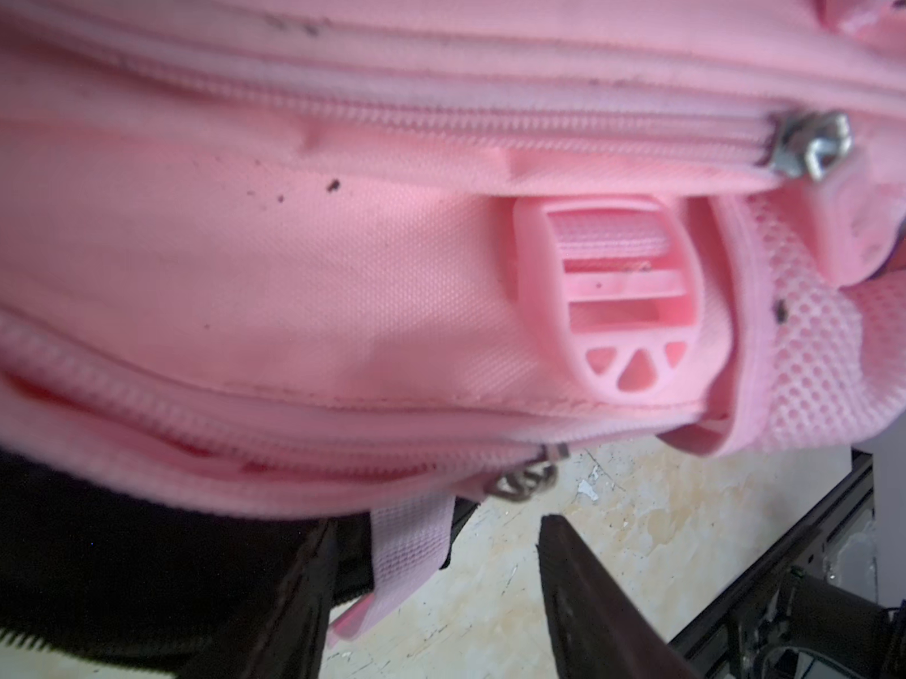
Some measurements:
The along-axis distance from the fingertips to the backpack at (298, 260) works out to 10 millimeters.
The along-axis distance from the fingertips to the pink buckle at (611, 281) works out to 10 millimeters.
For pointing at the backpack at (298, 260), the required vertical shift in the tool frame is up.
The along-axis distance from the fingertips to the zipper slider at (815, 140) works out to 14 millimeters.
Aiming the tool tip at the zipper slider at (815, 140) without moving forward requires 70 millimeters right and 86 millimeters up.
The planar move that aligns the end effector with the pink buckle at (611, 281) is 36 millimeters right and 61 millimeters up.
